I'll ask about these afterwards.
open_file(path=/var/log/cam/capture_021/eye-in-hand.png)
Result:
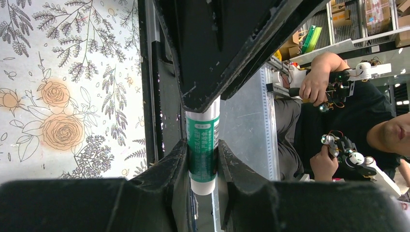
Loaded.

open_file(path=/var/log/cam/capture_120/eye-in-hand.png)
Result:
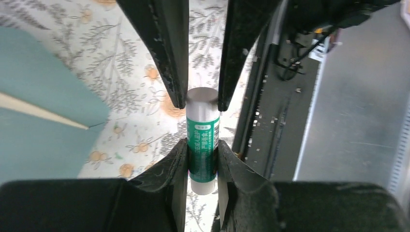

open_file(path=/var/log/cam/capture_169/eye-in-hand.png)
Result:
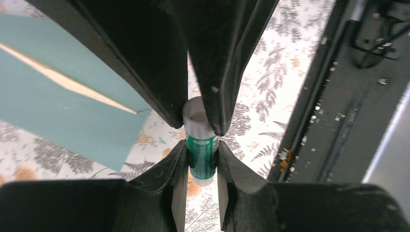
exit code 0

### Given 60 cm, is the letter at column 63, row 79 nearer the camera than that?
yes

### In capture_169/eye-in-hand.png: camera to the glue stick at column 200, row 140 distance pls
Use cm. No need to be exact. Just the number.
11

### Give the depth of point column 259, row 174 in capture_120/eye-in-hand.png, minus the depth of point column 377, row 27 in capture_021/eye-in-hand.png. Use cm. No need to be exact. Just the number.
-267

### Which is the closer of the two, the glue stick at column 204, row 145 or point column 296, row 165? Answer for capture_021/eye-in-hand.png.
glue stick at column 204, row 145

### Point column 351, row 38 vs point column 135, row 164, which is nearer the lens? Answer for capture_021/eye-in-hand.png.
point column 135, row 164

